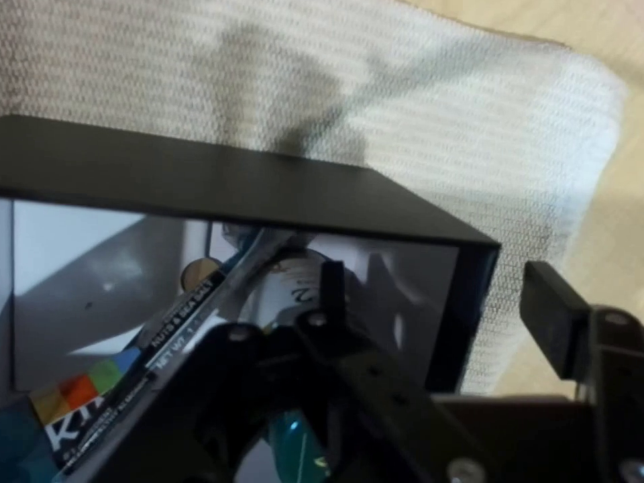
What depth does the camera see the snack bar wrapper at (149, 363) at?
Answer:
Around 6.7 inches.
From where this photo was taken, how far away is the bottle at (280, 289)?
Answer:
Around 7.6 inches.
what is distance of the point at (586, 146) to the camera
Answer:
Around 9.6 inches.
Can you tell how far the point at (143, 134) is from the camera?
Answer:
Around 7.9 inches.
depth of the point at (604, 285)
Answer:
Around 11.3 inches.
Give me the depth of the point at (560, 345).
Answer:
Around 5.3 inches.
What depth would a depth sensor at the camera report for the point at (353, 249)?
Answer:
Around 9.2 inches.
